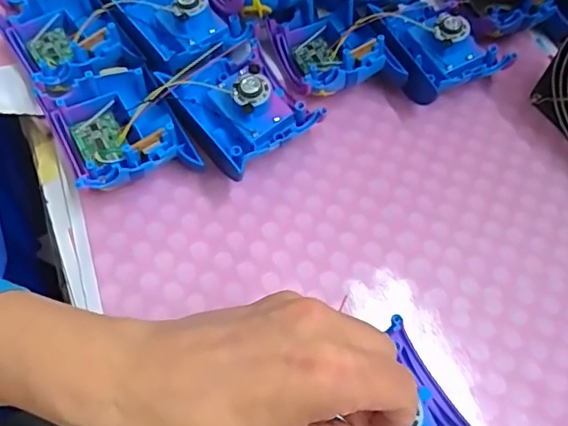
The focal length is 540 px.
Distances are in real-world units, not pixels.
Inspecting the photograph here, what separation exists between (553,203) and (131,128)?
0.298m

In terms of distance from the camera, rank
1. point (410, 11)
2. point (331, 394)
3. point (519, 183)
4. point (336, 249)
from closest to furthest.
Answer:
point (331, 394) → point (336, 249) → point (519, 183) → point (410, 11)

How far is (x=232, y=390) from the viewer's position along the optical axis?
19.8 centimetres

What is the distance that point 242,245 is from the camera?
0.351 meters

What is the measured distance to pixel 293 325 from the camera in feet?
0.679

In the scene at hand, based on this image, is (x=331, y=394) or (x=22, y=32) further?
(x=22, y=32)

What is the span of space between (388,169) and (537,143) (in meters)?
0.123

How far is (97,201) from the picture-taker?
354mm

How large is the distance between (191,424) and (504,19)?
391 millimetres

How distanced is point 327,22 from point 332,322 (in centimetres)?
29.4

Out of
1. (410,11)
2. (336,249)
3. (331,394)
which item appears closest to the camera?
(331,394)

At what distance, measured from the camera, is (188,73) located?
1.215 feet

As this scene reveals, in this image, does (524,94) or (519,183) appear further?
(524,94)

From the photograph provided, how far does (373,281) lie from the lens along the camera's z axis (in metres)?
0.344

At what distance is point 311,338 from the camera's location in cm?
20.3

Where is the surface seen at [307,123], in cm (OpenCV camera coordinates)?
(1.6, -6.2, 37.8)

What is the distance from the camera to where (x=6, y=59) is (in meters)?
0.416

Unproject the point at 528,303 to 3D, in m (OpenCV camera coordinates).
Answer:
(0.155, 0.058, 0.343)

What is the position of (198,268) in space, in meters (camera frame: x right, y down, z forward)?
(-0.054, 0.035, 0.342)

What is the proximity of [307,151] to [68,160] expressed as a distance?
165 millimetres

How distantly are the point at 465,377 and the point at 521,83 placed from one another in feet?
0.833

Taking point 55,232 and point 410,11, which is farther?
point 410,11

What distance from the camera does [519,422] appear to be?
305 millimetres
